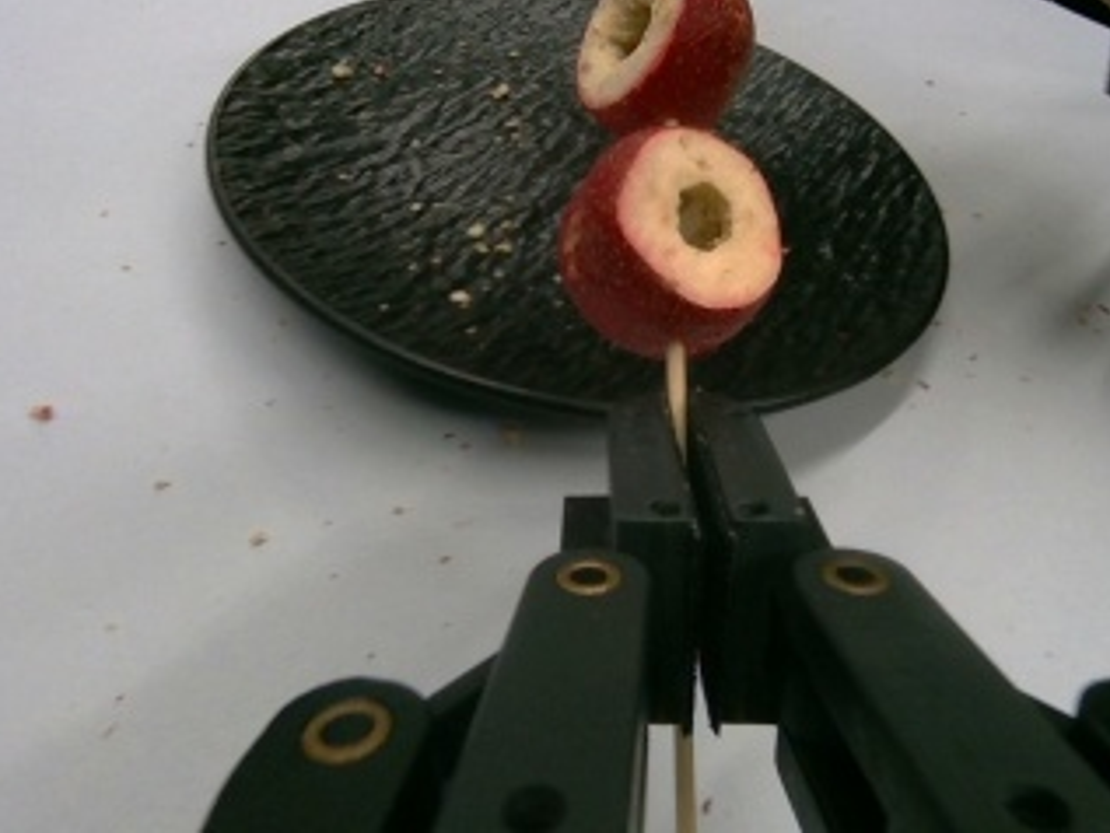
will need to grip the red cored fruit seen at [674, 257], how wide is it I'd say 27 millimeters.
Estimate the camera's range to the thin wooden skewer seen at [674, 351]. About 98 millimeters from the camera.
